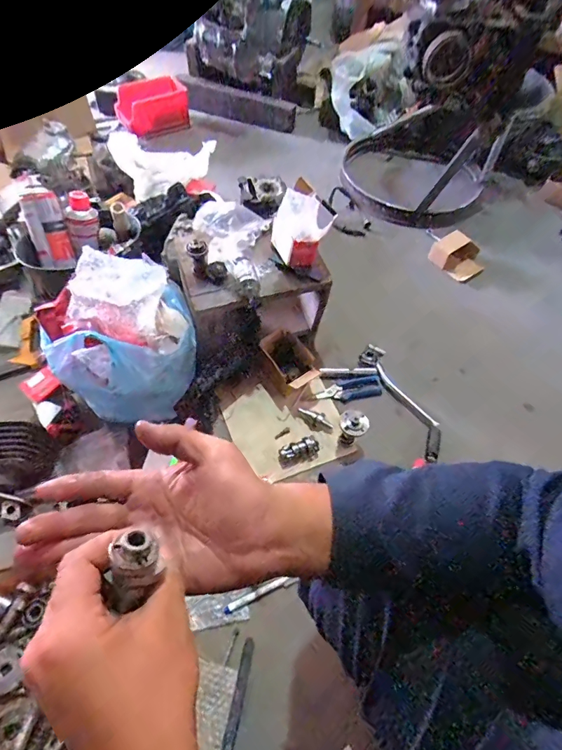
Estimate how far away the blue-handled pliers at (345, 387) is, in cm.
90.3
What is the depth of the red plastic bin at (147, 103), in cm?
144.5
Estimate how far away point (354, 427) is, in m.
0.779
